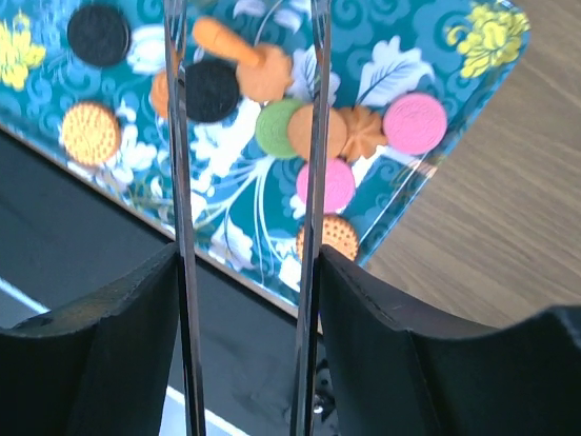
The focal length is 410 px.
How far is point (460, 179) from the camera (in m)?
0.310
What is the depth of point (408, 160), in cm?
30.5
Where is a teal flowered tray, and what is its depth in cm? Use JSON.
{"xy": [419, 25], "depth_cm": 28.1}
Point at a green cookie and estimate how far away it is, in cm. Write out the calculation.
Pixel: (274, 117)
Edges: (274, 156), (281, 100)
Size in the image = √((281 - 274)² + (156 - 100)²) = 56 px
True size ≈ 4.2 cm
Distance = focal length × true size / size in the image = 410 × 4.2 / 56 = 30.8 cm
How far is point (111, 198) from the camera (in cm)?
34.9
